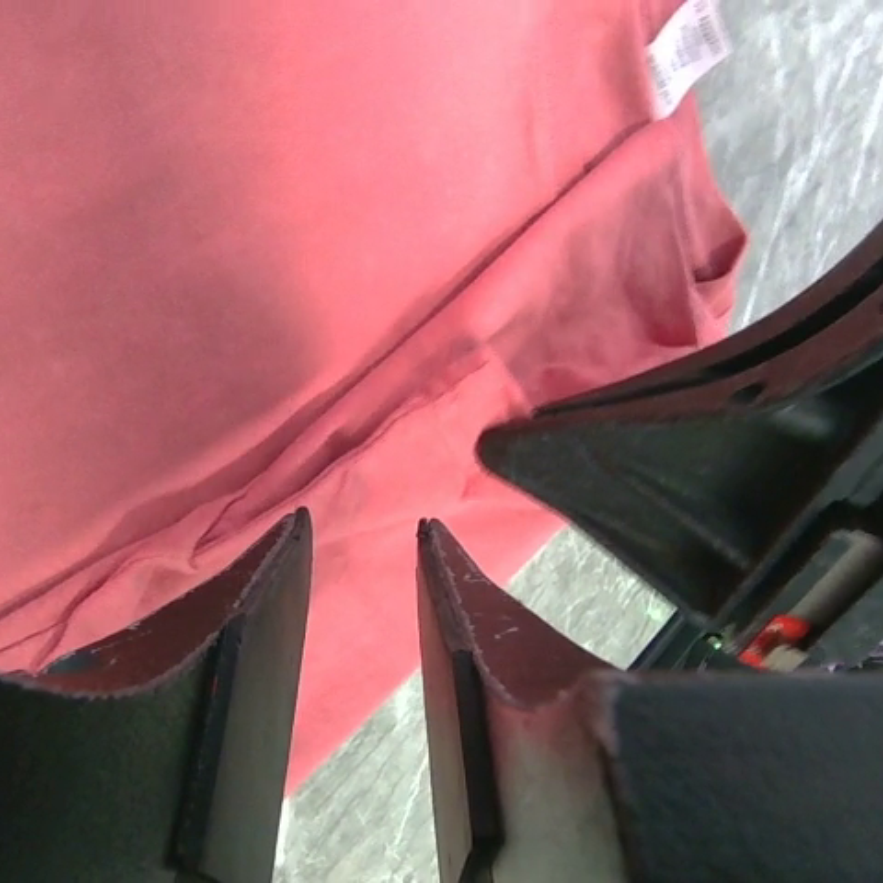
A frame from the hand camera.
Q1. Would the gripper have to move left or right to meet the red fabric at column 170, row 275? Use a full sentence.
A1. From the hand's current position, the red fabric at column 170, row 275 is to the left.

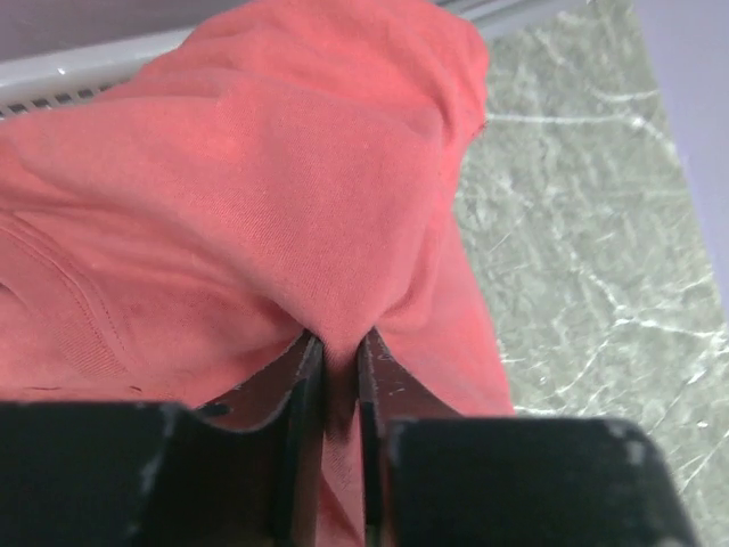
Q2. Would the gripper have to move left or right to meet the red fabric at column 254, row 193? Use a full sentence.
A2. From the hand's current position, the red fabric at column 254, row 193 is to the left.

